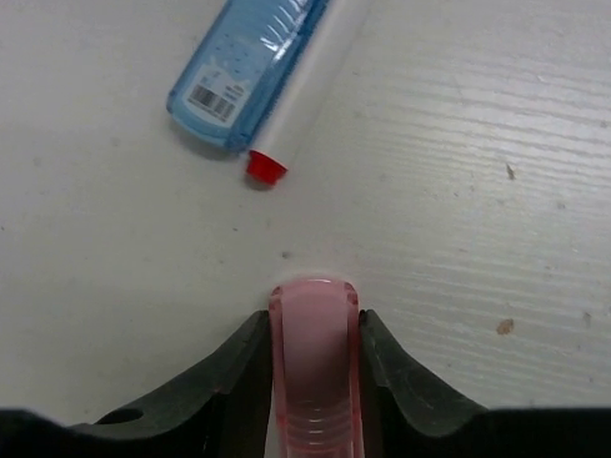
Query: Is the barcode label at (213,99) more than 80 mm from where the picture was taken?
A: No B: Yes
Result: B
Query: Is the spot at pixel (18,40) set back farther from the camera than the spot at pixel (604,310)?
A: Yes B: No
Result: A
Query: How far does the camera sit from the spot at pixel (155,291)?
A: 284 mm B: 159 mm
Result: B
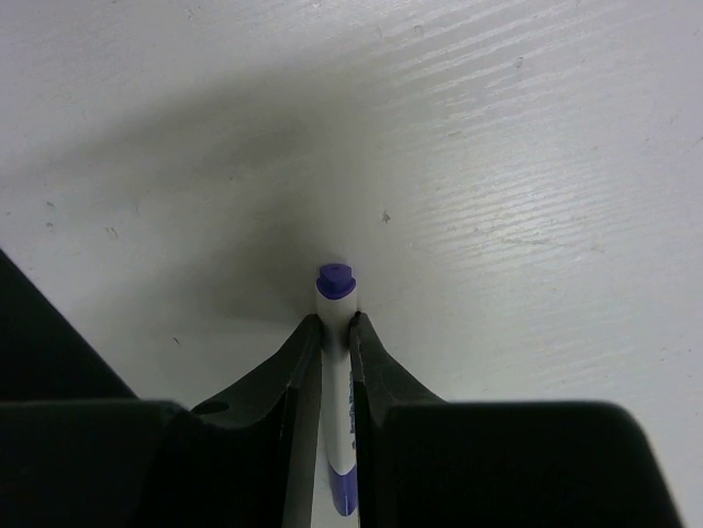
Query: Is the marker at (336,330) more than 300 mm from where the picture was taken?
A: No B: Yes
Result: A
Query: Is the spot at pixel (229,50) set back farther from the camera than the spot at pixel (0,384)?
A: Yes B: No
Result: B
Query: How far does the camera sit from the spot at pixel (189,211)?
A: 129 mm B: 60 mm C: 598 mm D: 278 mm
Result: A
